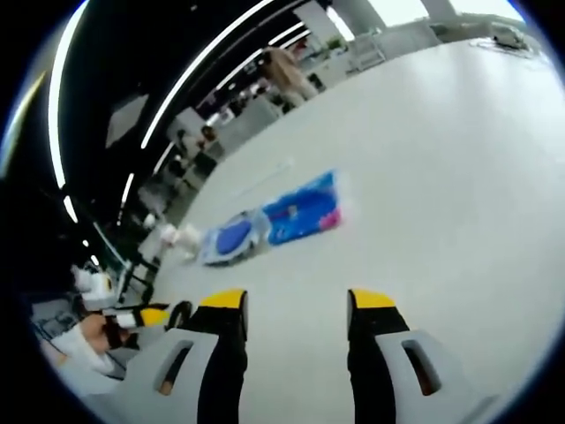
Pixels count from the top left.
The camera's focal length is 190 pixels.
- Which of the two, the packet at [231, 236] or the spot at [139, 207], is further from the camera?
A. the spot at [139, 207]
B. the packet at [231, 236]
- A
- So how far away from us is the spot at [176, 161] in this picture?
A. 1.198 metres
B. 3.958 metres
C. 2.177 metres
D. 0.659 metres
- B
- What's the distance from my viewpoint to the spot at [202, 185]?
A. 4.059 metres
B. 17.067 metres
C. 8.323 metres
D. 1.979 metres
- A
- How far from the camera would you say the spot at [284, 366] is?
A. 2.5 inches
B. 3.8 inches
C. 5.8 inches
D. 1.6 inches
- C
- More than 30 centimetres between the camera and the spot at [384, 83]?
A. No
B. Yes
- B
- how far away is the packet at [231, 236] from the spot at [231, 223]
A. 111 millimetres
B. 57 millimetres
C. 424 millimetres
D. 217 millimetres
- B
